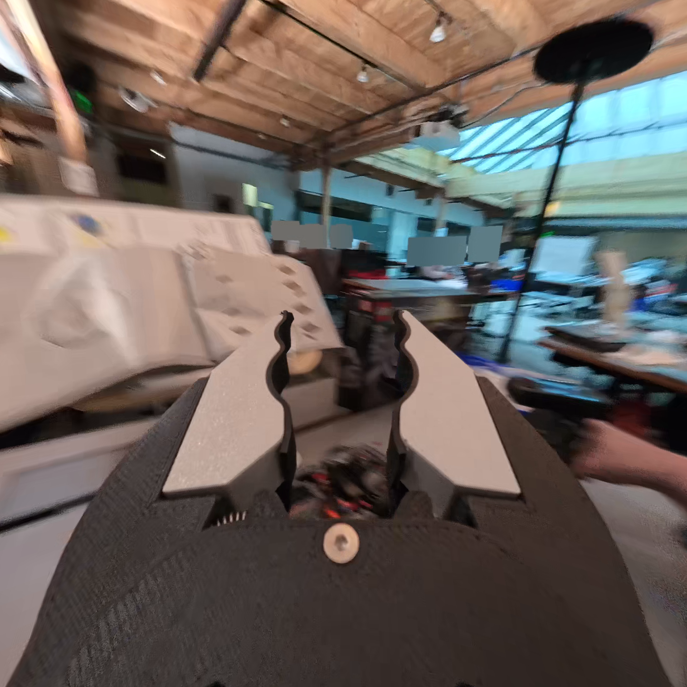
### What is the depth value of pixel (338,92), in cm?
The range from the camera to pixel (338,92) is 439.3 cm.

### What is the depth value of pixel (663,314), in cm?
The range from the camera to pixel (663,314) is 415.1 cm.

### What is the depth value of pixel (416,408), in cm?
The range from the camera to pixel (416,408) is 8.0 cm.

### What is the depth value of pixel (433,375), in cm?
The range from the camera to pixel (433,375) is 9.2 cm.

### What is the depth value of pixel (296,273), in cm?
The range from the camera to pixel (296,273) is 56.4 cm.

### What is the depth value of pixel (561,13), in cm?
The range from the camera to pixel (561,13) is 286.7 cm.

